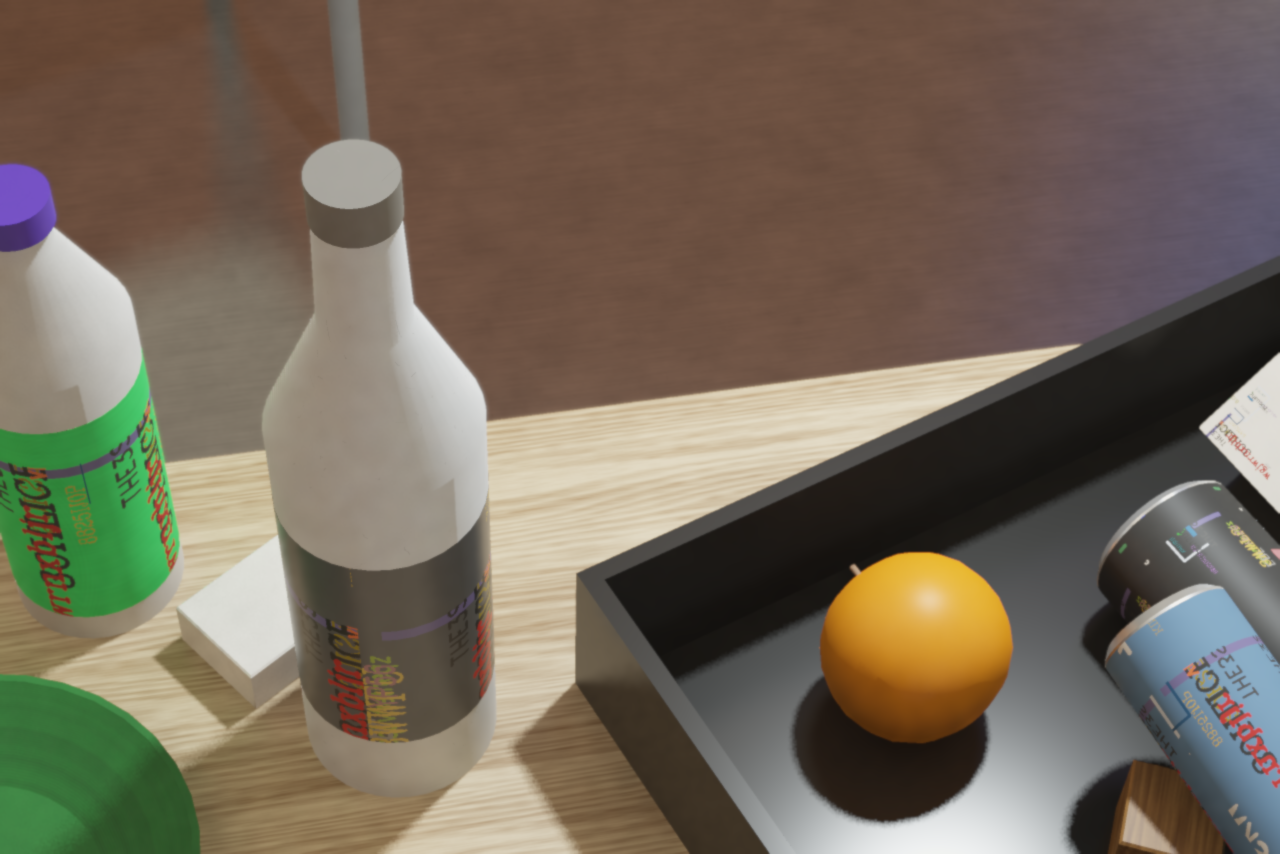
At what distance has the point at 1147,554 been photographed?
0.928 m

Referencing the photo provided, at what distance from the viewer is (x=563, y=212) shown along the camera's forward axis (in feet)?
7.675

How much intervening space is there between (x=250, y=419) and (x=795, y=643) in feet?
4.167

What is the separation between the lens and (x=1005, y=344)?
224.2cm

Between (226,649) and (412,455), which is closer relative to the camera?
(412,455)

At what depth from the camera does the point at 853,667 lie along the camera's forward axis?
2.928 ft

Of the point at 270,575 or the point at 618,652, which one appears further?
the point at 270,575

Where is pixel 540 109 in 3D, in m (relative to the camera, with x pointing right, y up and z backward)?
(-0.103, 0.330, -2.434)

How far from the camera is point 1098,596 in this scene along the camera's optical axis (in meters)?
0.983

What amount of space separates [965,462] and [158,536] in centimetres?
33.3

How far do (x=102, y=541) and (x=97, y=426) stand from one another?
66 mm

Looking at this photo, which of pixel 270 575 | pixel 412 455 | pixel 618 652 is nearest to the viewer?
pixel 412 455

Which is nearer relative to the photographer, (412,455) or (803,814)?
(412,455)

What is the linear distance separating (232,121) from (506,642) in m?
1.546

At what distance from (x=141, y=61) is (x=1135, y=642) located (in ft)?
5.949

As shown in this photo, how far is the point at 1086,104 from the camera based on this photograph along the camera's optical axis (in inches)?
96.95

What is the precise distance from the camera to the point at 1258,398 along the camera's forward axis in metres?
0.966

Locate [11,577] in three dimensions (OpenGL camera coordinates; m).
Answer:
(-0.262, -0.063, -0.977)

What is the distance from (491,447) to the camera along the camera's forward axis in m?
1.029

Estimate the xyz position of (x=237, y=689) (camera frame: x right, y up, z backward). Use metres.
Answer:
(-0.162, -0.106, -0.942)

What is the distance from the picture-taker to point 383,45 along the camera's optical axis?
2.491 m

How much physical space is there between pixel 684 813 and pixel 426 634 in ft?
0.425

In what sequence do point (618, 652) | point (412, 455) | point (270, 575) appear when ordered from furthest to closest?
point (270, 575) → point (618, 652) → point (412, 455)
